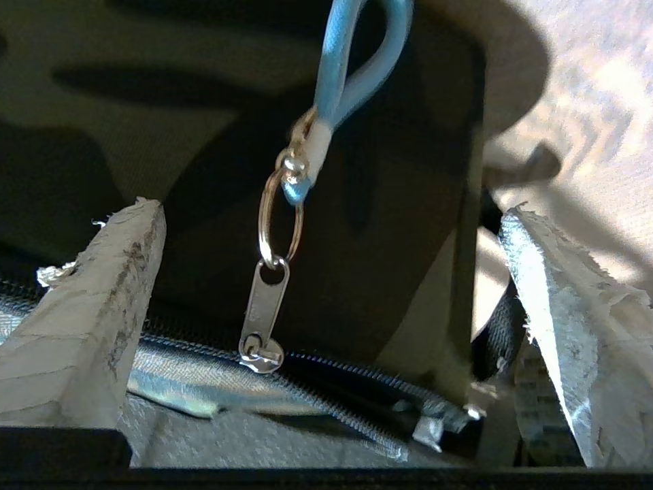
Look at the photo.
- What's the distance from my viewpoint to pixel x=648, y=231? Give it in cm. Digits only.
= 29.8
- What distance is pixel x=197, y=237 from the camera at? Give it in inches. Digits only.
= 5.0
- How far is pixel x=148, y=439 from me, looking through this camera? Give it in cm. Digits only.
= 64.3
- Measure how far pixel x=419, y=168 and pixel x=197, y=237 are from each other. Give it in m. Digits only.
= 0.086
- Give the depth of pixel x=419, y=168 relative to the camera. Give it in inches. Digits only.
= 6.5
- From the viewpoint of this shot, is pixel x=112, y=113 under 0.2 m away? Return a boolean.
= True
